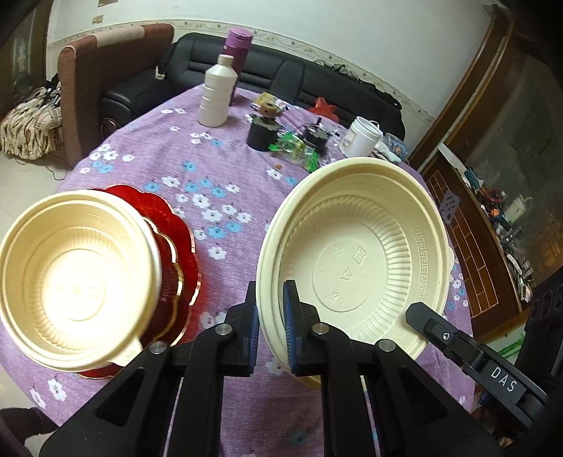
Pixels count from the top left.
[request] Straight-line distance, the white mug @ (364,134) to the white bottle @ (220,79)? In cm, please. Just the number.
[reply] 36
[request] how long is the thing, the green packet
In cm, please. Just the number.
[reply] 10
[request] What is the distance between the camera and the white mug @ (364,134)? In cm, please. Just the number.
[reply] 47
